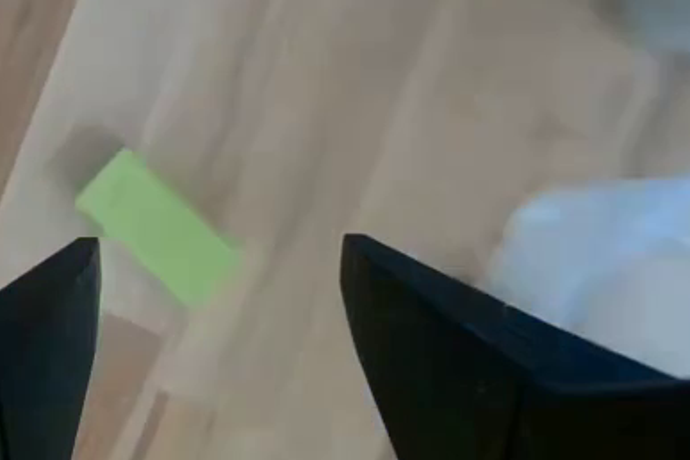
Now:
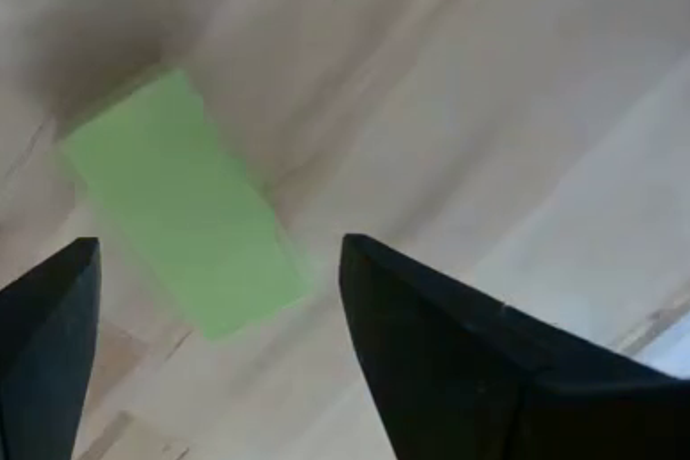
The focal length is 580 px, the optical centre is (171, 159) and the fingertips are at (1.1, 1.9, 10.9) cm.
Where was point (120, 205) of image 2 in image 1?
[122, 233]
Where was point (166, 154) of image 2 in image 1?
[135, 193]
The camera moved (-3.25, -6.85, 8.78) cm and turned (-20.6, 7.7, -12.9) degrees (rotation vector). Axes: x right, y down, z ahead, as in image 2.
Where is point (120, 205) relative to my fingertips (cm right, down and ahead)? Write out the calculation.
Same point in image 1: (122, 233)
Lens distortion: small
With the camera's turn undone = (122, 233) rotated by (20.6, -7.7, 12.9) degrees = (48, 0)
Disparity in y = 0 - 205 = -205 px
Pixels from centre = 0 - 159 = -159 px
Depth = (focal length * move down - pixels from centre * move ahead) / disparity = (580 * (-6.85) - (-159) * 8.78) / (-205) = (-3973 - (-1396.02)) / (-205) = -2576.98 / (-205) = 12.6 cm
Right of the camera = (x - centre x) * depth / focal length = (120 - 171) * 12.6 / 580 = -1.1 cm
Down from the camera = (y - centre y) * depth / focal length = (205 - 159) * 12.6 / 580 = 1.0 cm
Offset = (right, down, depth) - fingertips = (-1.1, 1.0, 12.6) - (1.1, 1.9, 10.9) = (-2.2, -0.9, 1.7) cm
Would closing now pinch that exact spot? no
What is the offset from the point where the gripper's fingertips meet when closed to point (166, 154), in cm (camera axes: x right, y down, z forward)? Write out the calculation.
Same point in image 1: (135, 193)
Lens distortion: small
With the camera's turn undone = (135, 193) rotated by (20.6, -7.7, 12.9) degrees = (69, -40)
Disparity in y = -40 - 154 = -194 px
Pixels from centre = -40 - 159 = -199 px
Depth = (focal length * move down - pixels from centre * move ahead) / disparity = (580 * (-6.85) - (-199) * 8.78) / (-194) = (-3973 - (-1747.22)) / (-194) = -2225.78 / (-194) = 11.5 cm
Right of the camera = (x - centre x) * depth / focal length = (166 - 171) * 11.5 / 580 = -0.1 cm
Down from the camera = (y - centre y) * depth / focal length = (154 - 159) * 11.5 / 580 = -0.1 cm
Offset = (right, down, depth) - fingertips = (-0.1, -0.1, 11.5) - (1.1, 1.9, 10.9) = (-1.2, -2.0, 0.6) cm
Would closing now pinch that exact spot? maybe
